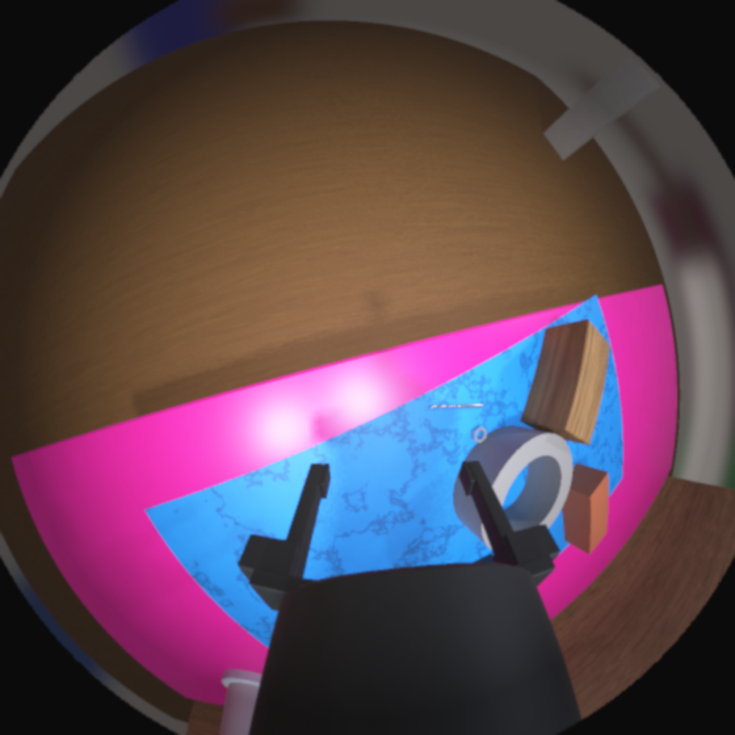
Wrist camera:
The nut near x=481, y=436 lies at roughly 20.5 cm from the camera.
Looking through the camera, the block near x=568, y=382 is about 17.4 cm away.
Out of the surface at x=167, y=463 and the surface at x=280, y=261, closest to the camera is the surface at x=167, y=463.
